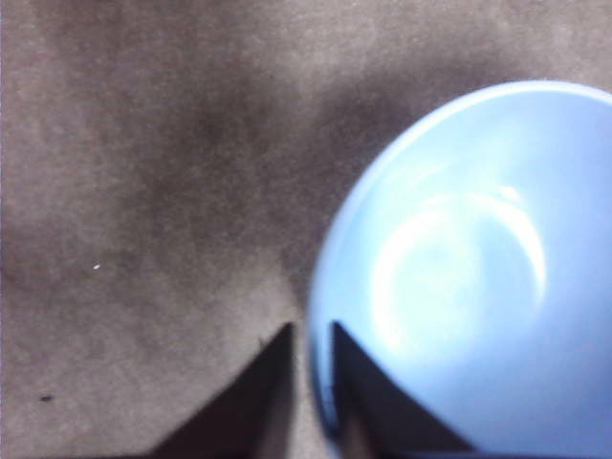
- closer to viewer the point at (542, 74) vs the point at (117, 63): point at (117, 63)
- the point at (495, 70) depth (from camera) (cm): 17.7
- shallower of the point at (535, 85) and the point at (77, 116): point at (535, 85)
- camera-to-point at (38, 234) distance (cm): 14.7
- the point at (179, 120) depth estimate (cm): 15.5
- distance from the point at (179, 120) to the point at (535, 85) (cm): 11.4
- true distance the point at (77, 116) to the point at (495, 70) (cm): 15.9
